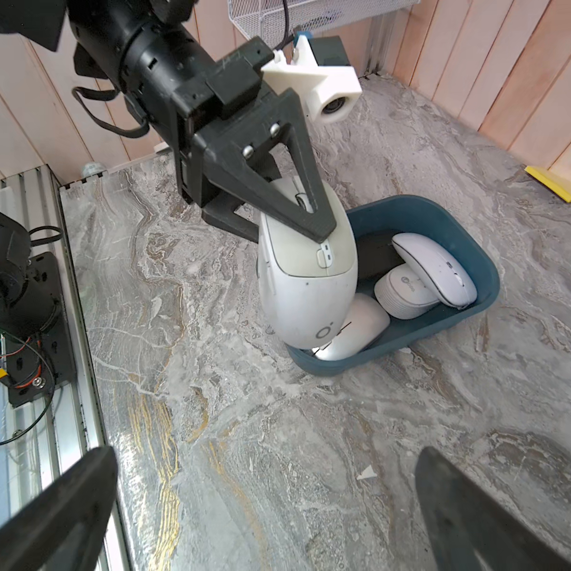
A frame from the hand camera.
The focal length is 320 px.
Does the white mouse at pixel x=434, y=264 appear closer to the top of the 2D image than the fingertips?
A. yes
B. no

A

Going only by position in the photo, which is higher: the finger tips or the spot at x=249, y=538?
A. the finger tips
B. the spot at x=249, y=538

A

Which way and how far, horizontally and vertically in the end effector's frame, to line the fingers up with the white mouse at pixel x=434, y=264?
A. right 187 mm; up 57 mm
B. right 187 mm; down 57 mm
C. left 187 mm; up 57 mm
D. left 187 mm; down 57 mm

B

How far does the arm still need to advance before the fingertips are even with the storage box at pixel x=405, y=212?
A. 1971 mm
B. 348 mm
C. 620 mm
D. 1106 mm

B

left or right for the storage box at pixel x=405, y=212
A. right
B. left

A

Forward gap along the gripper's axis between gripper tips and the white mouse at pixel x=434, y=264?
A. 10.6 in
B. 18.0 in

A

